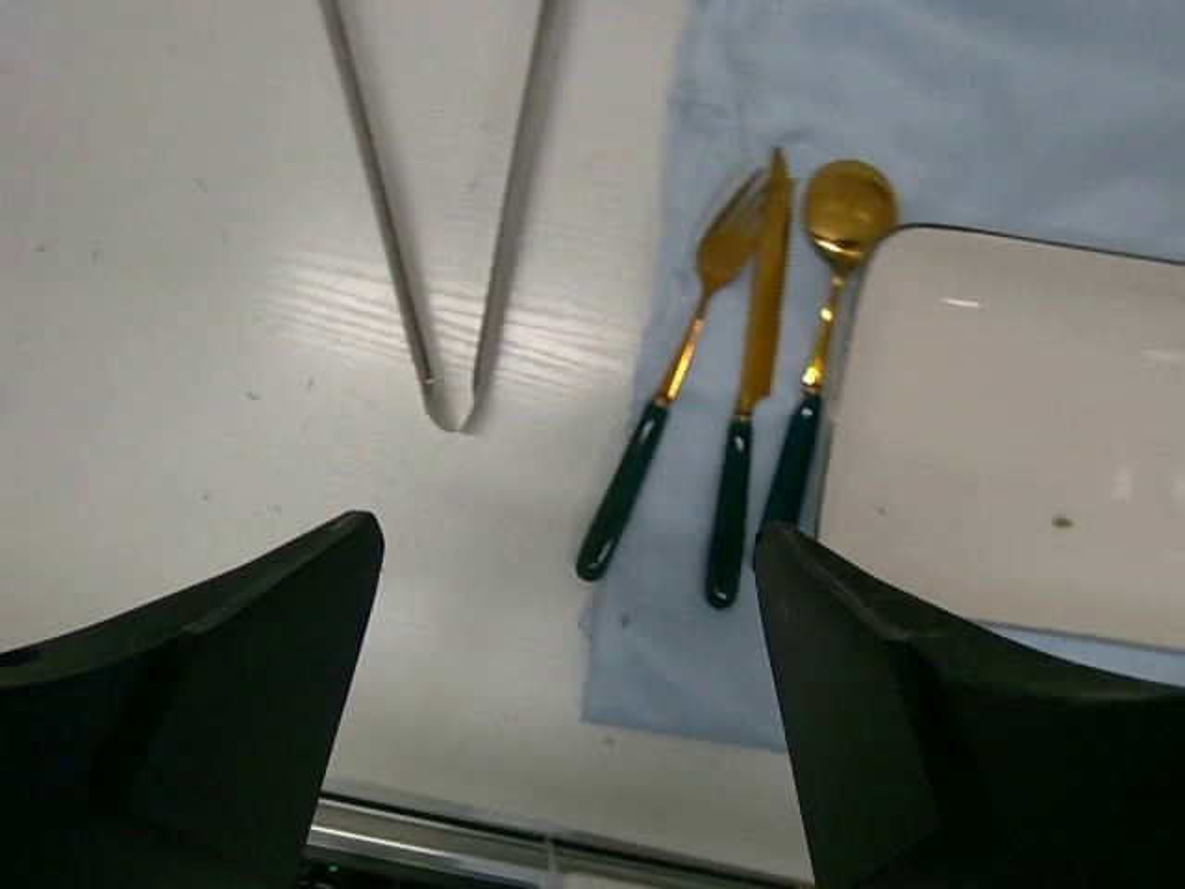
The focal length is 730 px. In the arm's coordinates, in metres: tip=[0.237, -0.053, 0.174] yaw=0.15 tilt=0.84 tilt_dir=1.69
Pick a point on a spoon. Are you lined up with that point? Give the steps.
Spoon: pixel (848, 212)
Spot straight below the gripper: (570, 472)
Offset right in the image ≈ 0.117 m
Offset up in the image ≈ 0.111 m
Image right, in the arm's axes = (cos(yaw), sin(yaw)) = (cos(0.15), sin(0.15)) = (0.989, 0.149)
Image up, in the arm's axes = (-sin(yaw), cos(yaw)) = (-0.149, 0.989)
Move = offset right · image right + offset up · image up = 0.117 · (0.989, 0.149) + 0.111 · (-0.149, 0.989) = (0.099, 0.127) m
New position = tip + move = (0.237, -0.053) + (0.099, 0.127) = (0.336, 0.074) m
Distance to move = √(0.099² + 0.127²) = 0.161 m
Lined up (within 0.02 m)? 0.161 ≥ 0.02, so no
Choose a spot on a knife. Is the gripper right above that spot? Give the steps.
Knife: pixel (726, 550)
Spot straight below the gripper: (570, 472)
Offset right in the image ≈ 0.067 m
Offset up in the image ≈ -0.032 m
Image right, in the arm's axes = (cos(yaw), sin(yaw)) = (cos(0.15), sin(0.15)) = (0.989, 0.149)
Image up, in the arm's axes = (-sin(yaw), cos(yaw)) = (-0.149, 0.989)
Move = offset right · image right + offset up · image up = 0.067 · (0.989, 0.149) + (-0.032) · (-0.149, 0.989) = (0.071, -0.022) m
New position = tip + move = (0.237, -0.053) + (0.071, -0.022) = (0.308, -0.075) m
Distance to move = √(0.071² + (-0.022)²) = 0.074 m
Lined up (within 0.02 m)? 0.074 ≥ 0.02, so no
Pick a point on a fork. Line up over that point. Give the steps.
Fork: pixel (730, 239)
Spot straight below the gripper: (570, 472)
Offset right in the image ≈ 0.066 m
Offset up in the image ≈ 0.098 m
Image right, in the arm's axes = (cos(yaw), sin(yaw)) = (cos(0.15), sin(0.15)) = (0.989, 0.149)
Image up, in the arm's axes = (-sin(yaw), cos(yaw)) = (-0.149, 0.989)
Move = offset right · image right + offset up · image up = 0.066 · (0.989, 0.149) + 0.098 · (-0.149, 0.989) = (0.051, 0.107) m
New position = tip + move = (0.237, -0.053) + (0.051, 0.107) = (0.288, 0.054) m
Distance to move = √(0.051² + 0.107²) = 0.119 m
Already lined up (within 0.02 m)? 0.119 ≥ 0.02, so no
